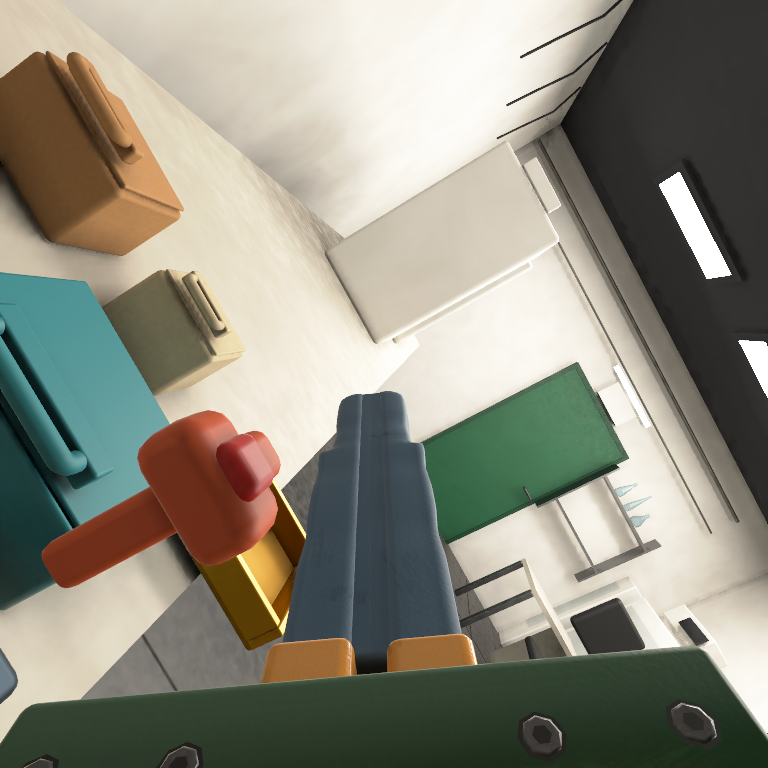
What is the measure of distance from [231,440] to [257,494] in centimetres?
1.8

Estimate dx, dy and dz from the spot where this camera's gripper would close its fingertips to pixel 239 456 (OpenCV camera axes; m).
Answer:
(-0.039, 0.011, -0.022)

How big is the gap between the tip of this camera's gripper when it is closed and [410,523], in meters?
0.072

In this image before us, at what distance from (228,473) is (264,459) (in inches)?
0.60

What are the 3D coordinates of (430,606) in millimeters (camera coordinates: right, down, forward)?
(7, 36, 79)

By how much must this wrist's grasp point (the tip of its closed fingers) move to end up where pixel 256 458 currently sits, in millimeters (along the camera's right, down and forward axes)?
(-36, 12, -15)

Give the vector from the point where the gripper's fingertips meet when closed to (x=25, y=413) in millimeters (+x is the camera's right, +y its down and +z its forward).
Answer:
(-149, 2, 41)

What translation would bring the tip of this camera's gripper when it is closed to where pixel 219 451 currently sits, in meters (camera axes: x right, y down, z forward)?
(-0.045, 0.009, -0.023)

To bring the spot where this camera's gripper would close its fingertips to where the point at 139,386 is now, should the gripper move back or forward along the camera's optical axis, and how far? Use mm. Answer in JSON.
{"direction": "forward", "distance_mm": 152}

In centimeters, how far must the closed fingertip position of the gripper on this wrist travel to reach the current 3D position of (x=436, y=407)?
512.8

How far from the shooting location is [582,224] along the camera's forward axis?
4726 mm

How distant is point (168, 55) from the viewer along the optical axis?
4.914 feet

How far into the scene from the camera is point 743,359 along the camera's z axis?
3826 mm

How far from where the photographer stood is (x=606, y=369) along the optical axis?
5001 millimetres

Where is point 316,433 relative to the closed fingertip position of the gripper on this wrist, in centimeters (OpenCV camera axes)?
(-10.2, 6.7, 60.2)

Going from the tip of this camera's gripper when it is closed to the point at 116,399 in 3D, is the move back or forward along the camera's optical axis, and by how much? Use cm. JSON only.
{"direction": "forward", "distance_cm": 12.6}

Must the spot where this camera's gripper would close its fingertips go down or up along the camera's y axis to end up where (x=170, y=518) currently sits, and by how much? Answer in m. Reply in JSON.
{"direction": "down", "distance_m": 0.029}

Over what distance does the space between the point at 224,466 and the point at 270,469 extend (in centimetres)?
1.7

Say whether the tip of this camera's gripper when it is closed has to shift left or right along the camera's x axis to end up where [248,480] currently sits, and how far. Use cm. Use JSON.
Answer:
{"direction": "left", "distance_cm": 3.6}

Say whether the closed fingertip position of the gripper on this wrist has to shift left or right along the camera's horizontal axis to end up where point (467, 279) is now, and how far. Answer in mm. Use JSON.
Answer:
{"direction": "right", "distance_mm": 289}
